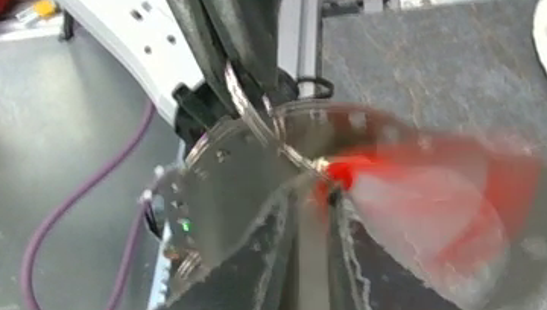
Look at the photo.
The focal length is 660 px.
- The spot at (237,81) is how far from the camera? [m] Leave out the unit.
= 0.142
- What's the z-distance of the spot at (521,9) from the camera? [m] Leave out the unit.
= 0.646
- How far away does the spot at (389,107) sit from the point where this was shot? [m] Leave out the unit.
= 0.608
- what is distance of the spot at (389,17) to the camera
[m] Leave out the unit.
= 0.682
- At what distance from the camera does the spot at (94,145) appear? [m] Leave out the unit.
= 0.658
- Can you tell how far the spot at (122,145) is from the camera? [m] Leave out the unit.
= 0.649
- Compute the norm of the vector from the spot at (344,38) to the spot at (237,81). [m] Leave out the unit.
= 0.553
- what depth is the spot at (344,38) at
[m] Leave out the unit.
= 0.678
